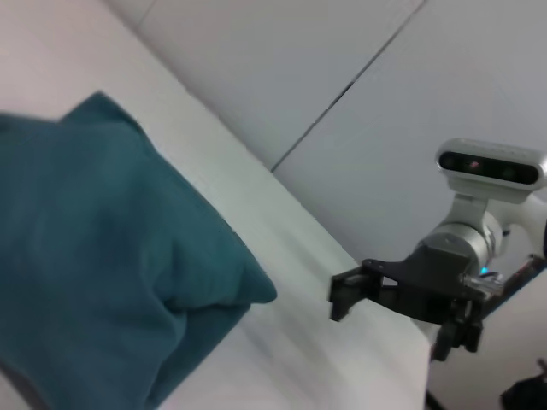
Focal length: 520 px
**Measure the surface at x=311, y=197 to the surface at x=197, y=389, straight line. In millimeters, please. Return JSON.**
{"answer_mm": 635}

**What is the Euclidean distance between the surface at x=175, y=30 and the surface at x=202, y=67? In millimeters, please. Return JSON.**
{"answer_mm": 89}

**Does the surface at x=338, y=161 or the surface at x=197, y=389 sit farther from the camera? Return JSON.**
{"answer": "surface at x=338, y=161"}

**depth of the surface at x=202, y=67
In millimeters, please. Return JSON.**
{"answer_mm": 967}

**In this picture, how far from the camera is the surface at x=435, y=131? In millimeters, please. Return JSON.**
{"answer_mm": 862}

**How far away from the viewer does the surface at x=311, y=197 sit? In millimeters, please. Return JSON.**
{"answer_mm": 929}

